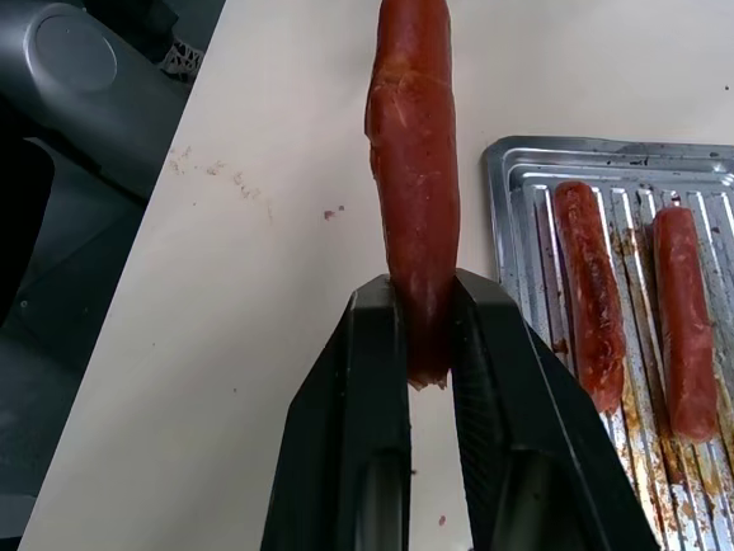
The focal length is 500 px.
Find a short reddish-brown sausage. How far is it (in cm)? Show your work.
Position in the image: (414, 182)
Edge pixels: (372, 167), (456, 162)
Apparent span = sqrt((456 - 372)^2 + (167 - 162)^2) = 84 px
Real span ≈ 1.6 cm
Distance from the camera = focal length * real span / apparent span = 500 * 1.6 / 84 = 9.5 cm
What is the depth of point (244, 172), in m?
0.218
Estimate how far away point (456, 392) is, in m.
0.086
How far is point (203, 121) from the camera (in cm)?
22.2
